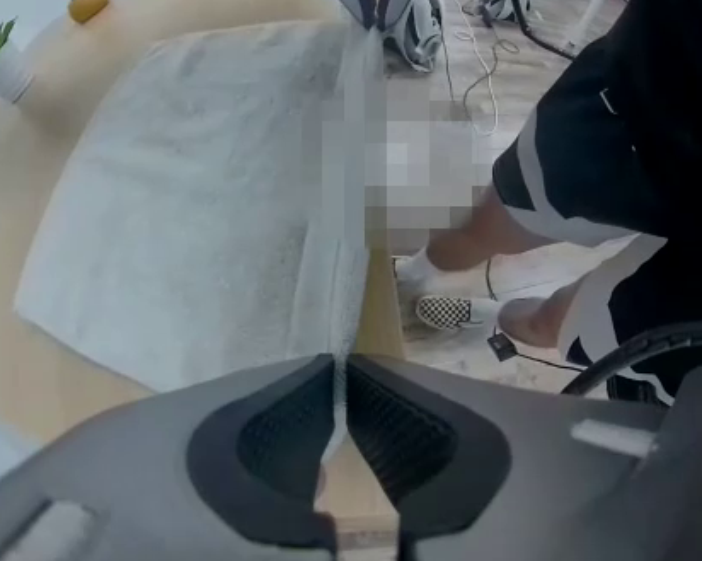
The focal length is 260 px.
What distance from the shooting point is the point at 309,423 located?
89mm

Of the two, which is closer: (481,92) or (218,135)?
(218,135)

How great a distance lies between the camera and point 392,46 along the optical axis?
3.175 feet

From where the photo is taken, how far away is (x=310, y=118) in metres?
0.14

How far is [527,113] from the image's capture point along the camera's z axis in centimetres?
96.6

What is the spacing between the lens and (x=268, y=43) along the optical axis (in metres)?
0.15

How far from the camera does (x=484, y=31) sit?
1.04m

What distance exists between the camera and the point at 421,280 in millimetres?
881

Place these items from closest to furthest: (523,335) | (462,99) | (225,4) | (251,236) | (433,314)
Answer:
1. (251,236)
2. (225,4)
3. (523,335)
4. (433,314)
5. (462,99)

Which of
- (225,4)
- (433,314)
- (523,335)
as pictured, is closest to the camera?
(225,4)

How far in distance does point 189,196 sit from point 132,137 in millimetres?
96

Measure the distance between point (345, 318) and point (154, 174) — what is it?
0.514 feet

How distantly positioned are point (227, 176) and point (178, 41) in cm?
20.9

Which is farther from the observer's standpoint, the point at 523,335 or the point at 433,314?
the point at 433,314

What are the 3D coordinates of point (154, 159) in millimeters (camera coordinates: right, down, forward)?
(-139, -80, 138)

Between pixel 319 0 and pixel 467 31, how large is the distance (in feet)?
5.42

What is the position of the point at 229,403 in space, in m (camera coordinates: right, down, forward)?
(-0.034, 0.036, 0.068)

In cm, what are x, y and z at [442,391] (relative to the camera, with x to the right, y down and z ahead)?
(2.8, 3.5, 7.7)

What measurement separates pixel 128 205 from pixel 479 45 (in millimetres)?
1806

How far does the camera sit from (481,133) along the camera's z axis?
0.94 meters

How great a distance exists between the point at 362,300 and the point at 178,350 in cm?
10.1

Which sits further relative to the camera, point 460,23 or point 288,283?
point 460,23

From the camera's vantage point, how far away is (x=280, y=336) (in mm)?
136
